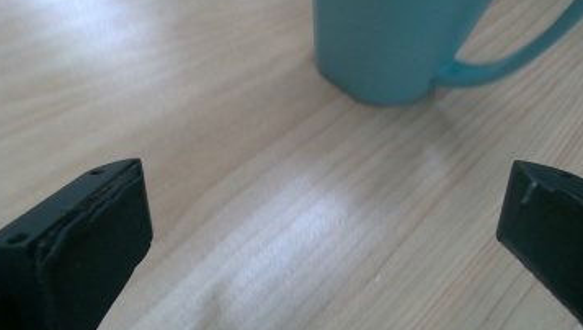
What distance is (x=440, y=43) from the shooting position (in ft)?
0.501

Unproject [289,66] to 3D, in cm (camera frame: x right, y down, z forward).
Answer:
(-0.1, -5.6, 20.2)

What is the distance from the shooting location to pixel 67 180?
0.161 metres

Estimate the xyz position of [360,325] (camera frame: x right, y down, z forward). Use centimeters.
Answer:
(2.6, 6.0, 13.0)

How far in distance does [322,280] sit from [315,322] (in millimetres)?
16

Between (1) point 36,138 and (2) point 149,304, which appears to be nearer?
(2) point 149,304

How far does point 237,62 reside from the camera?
0.664 feet

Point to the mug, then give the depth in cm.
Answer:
(397, 38), 14.8 cm

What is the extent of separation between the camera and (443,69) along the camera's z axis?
0.169 m

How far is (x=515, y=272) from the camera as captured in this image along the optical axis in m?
0.140

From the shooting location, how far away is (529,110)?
7.38 inches

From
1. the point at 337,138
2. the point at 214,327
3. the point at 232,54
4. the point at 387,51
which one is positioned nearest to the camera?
the point at 214,327

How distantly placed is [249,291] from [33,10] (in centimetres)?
21.9

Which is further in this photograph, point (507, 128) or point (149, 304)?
point (507, 128)

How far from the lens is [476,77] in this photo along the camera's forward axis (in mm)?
155

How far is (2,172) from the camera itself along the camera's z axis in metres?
0.162

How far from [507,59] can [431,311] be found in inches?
4.14

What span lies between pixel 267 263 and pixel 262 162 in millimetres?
48
